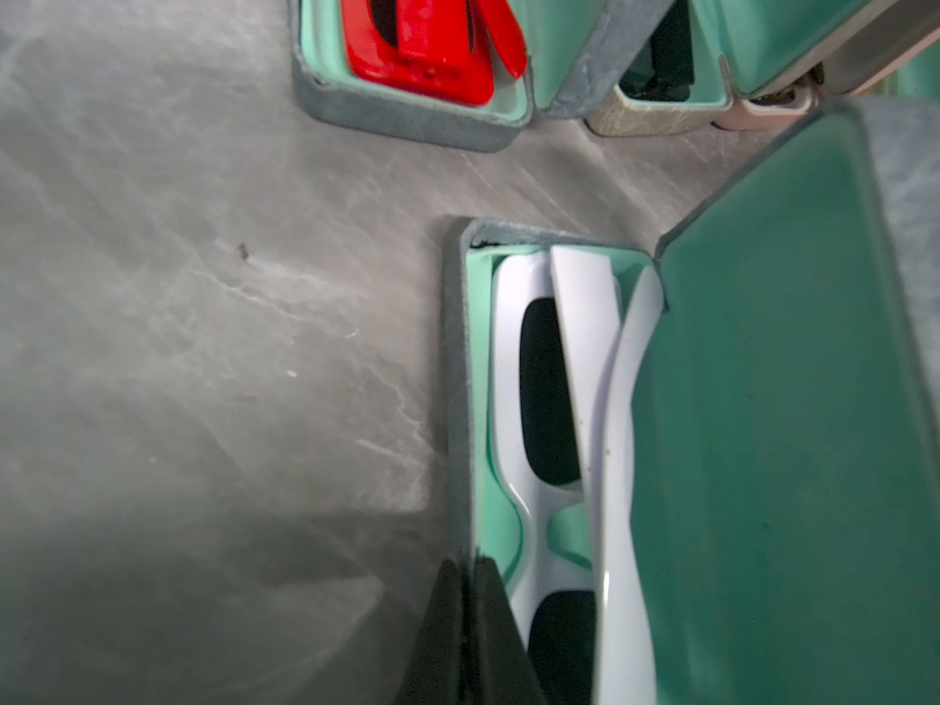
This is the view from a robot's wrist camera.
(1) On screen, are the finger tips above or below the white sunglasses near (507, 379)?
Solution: Below
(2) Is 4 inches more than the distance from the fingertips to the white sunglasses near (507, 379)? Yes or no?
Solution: Yes
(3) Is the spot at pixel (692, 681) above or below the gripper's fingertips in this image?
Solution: Below
